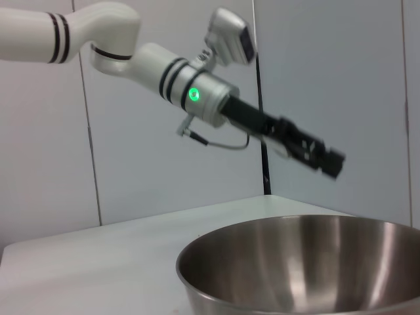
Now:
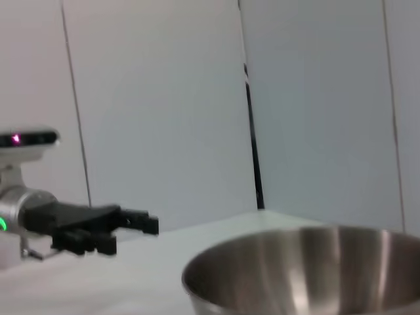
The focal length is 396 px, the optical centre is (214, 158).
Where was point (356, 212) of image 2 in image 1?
[363, 201]
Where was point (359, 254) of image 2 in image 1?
[360, 246]
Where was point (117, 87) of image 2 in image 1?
hidden
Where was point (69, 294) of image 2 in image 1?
[70, 270]
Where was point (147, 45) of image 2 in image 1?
[157, 22]
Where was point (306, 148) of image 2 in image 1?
[315, 134]
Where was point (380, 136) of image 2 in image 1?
[392, 124]
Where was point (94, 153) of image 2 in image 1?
[100, 131]
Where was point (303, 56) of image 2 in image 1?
[317, 37]
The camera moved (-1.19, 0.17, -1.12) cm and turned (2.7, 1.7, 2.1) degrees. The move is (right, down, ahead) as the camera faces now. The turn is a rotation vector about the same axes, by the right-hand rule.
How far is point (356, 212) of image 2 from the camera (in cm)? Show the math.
Match in image 1: (363, 201)
Lens distortion: small
Corrected for the turn = (363, 201) rotated by (-2.7, -1.7, -2.1) degrees = (352, 214)
Shift in x = 352 - 356 = -4 px, too small to triangulate
Estimated depth: about 75.1 cm
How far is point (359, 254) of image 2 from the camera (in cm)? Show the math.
Match in image 1: (360, 246)
Lens distortion: small
Corrected for the turn = (360, 246) rotated by (-2.7, -1.7, -2.1) degrees = (352, 260)
Shift in x = 352 - 359 = -7 px, too small to triangulate
Estimated depth: about 41.0 cm
